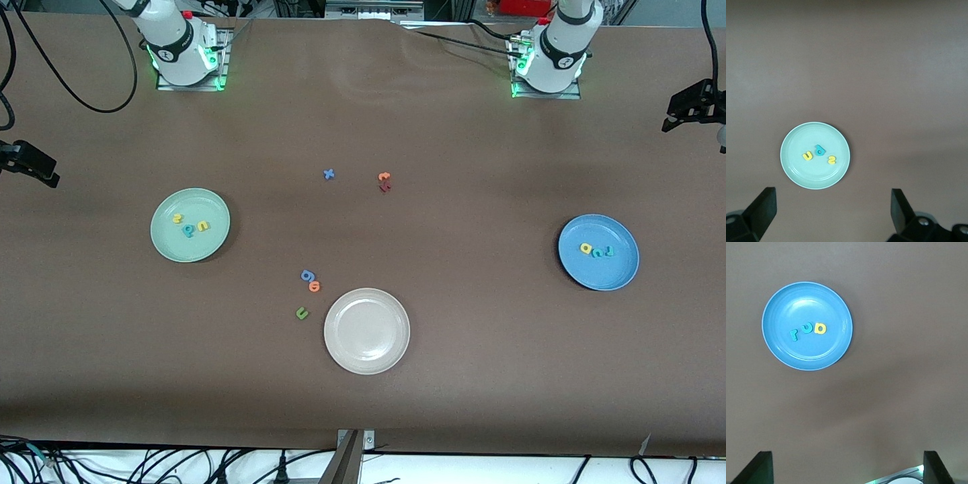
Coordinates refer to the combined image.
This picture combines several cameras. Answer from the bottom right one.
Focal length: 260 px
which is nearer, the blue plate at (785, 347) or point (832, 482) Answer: the blue plate at (785, 347)
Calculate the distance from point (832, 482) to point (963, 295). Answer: about 59.8 centimetres
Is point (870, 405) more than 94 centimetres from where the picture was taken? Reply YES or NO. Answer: NO
